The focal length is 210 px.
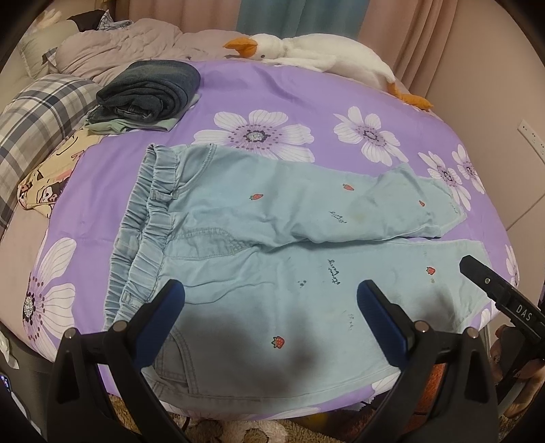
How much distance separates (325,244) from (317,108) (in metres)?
0.413

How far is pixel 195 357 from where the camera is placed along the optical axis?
155mm

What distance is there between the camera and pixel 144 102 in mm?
294

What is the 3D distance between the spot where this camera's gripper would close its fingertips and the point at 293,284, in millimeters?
94

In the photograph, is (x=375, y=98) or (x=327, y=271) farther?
(x=375, y=98)

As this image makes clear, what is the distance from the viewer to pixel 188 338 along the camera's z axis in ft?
0.541

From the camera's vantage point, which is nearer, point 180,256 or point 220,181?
point 180,256

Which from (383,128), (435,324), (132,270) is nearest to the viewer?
(132,270)

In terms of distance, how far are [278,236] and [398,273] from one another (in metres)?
0.181

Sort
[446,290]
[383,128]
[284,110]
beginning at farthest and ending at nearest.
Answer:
[383,128] > [284,110] > [446,290]

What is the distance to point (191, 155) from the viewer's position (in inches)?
9.14

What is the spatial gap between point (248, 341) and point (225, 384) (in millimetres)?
49

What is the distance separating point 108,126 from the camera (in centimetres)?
30.6

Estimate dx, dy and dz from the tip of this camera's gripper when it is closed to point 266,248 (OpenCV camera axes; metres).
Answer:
(-0.008, -0.006, 0.102)

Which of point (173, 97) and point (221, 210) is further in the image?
point (173, 97)

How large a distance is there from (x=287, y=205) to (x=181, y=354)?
0.650 feet

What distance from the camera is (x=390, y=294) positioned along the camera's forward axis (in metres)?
0.227

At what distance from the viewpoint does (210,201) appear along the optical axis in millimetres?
266

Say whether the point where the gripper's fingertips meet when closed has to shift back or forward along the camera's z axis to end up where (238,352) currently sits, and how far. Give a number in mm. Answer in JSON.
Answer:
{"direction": "forward", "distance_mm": 34}

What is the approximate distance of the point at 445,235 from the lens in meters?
0.321

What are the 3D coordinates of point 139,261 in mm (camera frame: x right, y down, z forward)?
(-130, 37, 170)

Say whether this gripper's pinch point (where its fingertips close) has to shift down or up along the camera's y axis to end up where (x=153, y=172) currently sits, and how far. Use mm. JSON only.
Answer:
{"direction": "up", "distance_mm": 88}

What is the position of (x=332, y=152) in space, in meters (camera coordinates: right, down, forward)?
(0.117, -0.141, 0.392)

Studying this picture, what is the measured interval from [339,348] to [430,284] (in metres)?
0.189

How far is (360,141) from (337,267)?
353 millimetres

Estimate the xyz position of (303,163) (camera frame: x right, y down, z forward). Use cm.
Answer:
(5.2, -10.3, 35.0)

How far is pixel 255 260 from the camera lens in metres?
0.220
